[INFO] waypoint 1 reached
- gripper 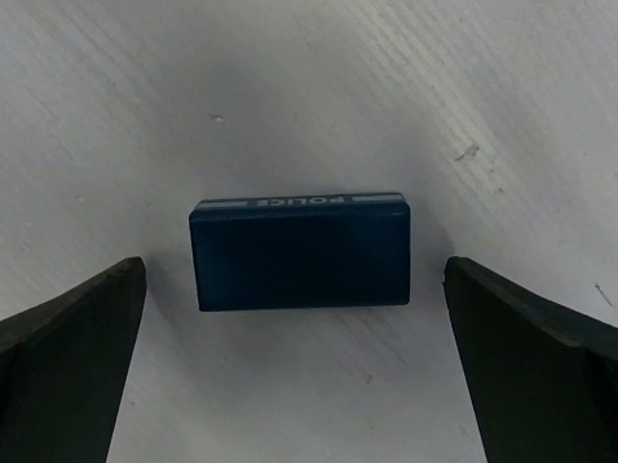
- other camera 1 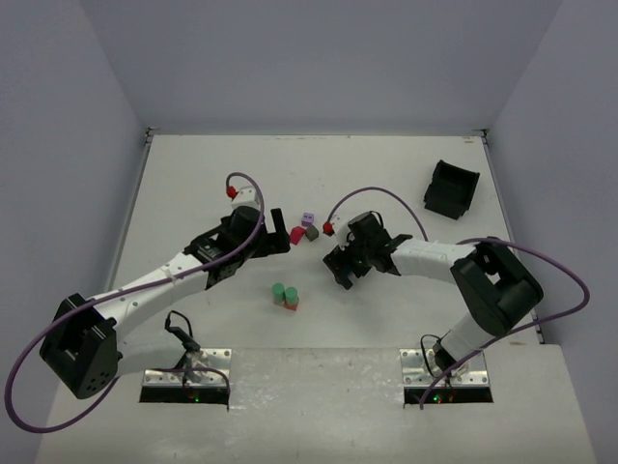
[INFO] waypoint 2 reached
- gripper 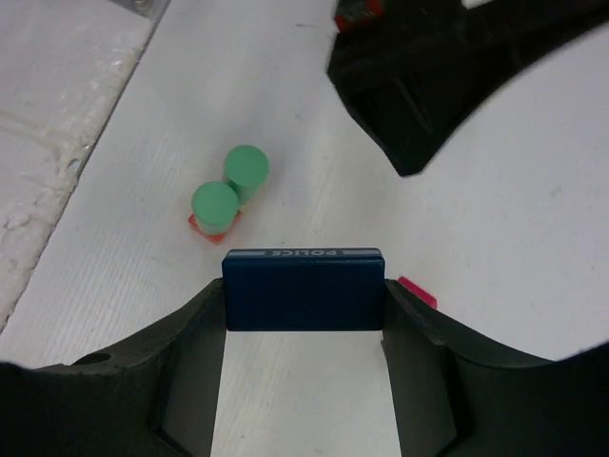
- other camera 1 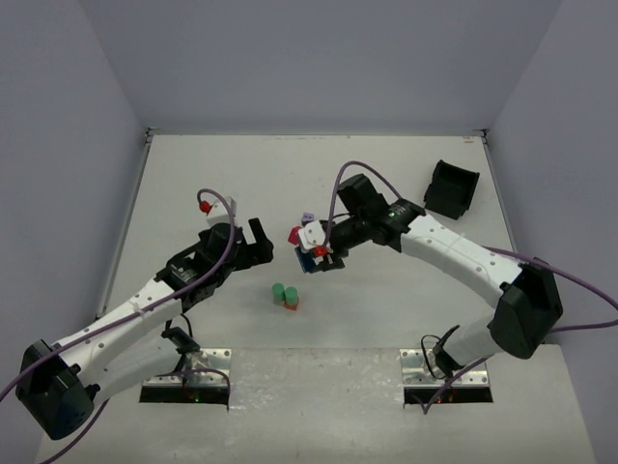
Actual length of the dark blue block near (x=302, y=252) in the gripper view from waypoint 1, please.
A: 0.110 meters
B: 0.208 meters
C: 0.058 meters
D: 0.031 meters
C
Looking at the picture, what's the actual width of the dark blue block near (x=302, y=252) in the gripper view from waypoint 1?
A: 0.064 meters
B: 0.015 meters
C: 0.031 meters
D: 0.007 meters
C
